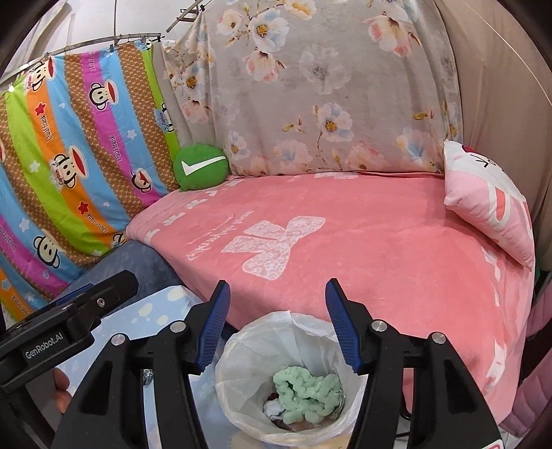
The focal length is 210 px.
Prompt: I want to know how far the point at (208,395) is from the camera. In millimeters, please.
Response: It's about 269 millimeters away.

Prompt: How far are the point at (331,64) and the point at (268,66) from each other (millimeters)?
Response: Roughly 285 millimeters.

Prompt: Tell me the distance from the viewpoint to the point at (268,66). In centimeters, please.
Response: About 72.5 centimeters from the camera.

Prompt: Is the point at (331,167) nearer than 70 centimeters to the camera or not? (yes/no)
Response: no

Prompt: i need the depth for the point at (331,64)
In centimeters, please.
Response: Approximately 60.6 centimeters.

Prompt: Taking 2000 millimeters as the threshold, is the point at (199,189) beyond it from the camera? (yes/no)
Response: no

